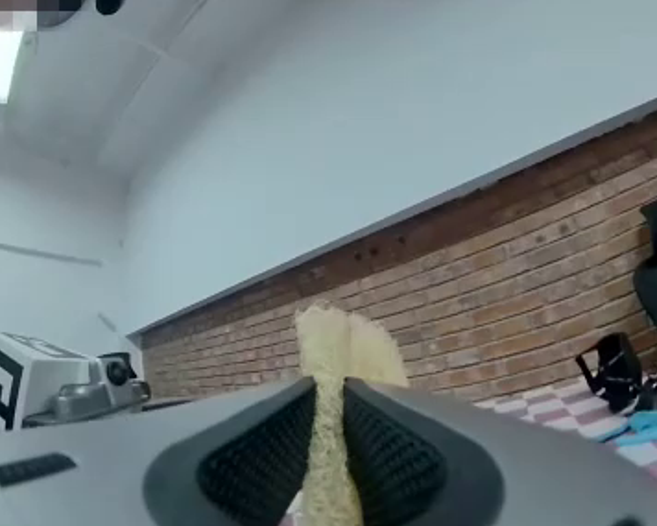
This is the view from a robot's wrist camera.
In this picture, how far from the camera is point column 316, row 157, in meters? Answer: 1.173
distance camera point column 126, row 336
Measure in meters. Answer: 2.255
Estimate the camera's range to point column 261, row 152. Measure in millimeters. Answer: 1400
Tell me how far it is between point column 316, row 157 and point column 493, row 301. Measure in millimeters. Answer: 913
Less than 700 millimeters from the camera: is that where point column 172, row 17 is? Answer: No.
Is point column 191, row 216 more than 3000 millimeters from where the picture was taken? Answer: No.
